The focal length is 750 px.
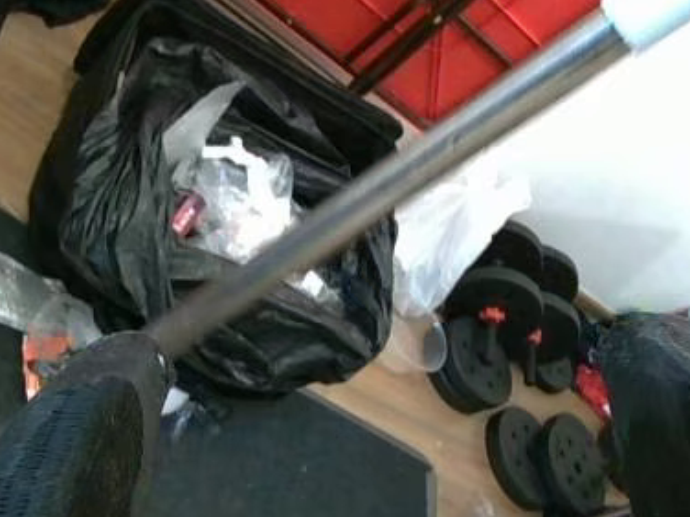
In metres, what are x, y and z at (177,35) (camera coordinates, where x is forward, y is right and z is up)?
(1.014, -0.232, 0.309)

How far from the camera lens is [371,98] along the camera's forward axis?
145.8cm

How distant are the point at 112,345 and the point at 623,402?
67 millimetres

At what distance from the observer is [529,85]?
10.82 inches

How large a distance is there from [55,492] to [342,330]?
983mm

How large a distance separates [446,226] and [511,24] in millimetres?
413

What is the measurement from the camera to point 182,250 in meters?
0.912

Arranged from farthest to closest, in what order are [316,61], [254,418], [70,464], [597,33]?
1. [316,61]
2. [254,418]
3. [597,33]
4. [70,464]

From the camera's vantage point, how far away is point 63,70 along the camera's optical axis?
117.3 centimetres

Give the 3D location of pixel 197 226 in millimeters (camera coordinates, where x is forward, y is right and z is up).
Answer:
(1033, -205, 46)

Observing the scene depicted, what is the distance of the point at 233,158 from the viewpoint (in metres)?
1.067

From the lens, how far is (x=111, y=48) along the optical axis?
94.5 centimetres

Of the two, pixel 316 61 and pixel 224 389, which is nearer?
pixel 224 389

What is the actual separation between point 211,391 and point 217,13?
0.525 m

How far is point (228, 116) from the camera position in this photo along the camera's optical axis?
1072mm

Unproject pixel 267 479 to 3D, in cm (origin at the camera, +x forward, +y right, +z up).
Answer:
(111.0, -11.5, -32.5)

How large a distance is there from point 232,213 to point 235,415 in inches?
12.13

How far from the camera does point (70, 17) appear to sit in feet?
3.977

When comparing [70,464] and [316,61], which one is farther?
[316,61]

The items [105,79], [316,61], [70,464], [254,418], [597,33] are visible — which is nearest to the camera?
[70,464]

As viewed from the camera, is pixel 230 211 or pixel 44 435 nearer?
pixel 44 435

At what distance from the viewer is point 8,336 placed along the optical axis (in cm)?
91.6

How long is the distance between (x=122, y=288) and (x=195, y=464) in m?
0.306
